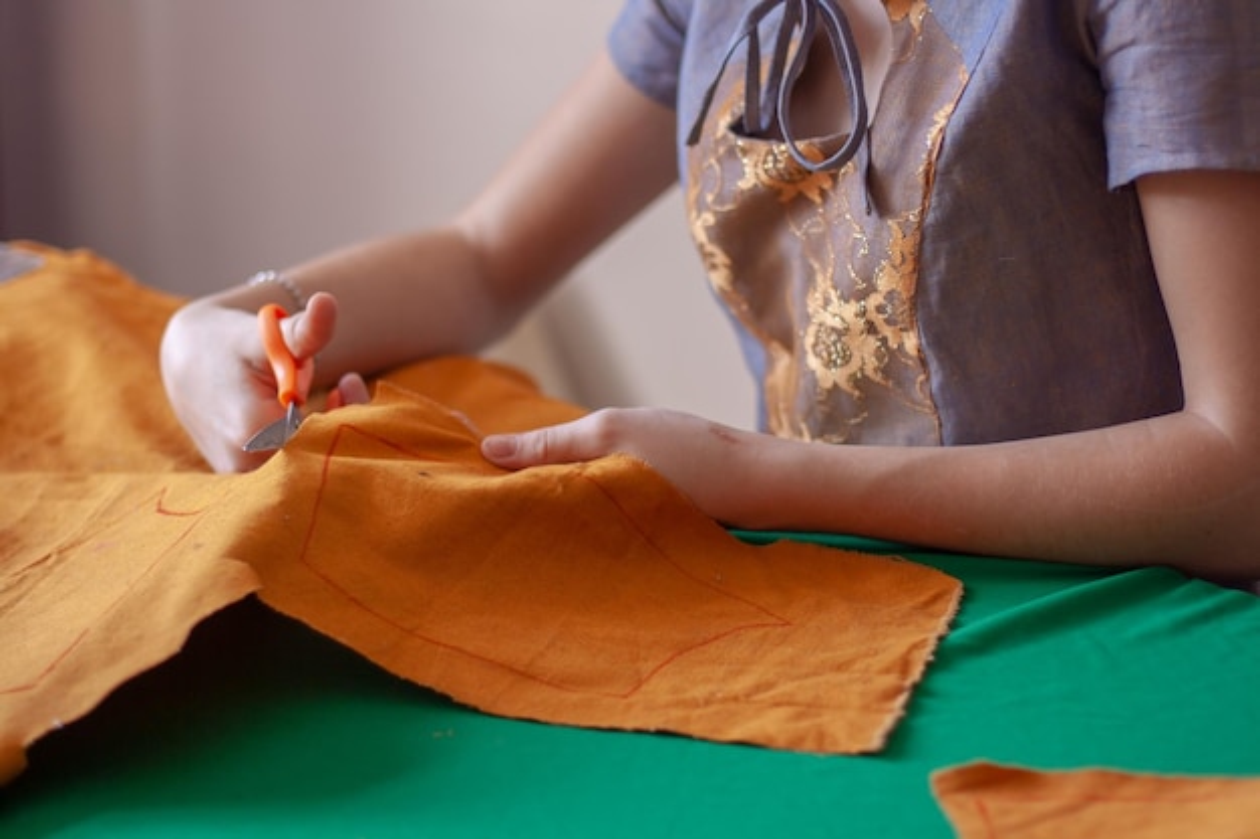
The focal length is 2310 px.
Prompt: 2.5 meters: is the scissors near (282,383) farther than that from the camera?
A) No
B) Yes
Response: A

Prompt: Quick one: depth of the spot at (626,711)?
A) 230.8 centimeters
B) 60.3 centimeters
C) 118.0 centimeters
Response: C

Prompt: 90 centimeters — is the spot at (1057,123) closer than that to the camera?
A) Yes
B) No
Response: B

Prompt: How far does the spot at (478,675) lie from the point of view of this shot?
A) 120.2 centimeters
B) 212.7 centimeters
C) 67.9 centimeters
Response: A

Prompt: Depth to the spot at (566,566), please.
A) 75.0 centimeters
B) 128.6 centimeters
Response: B

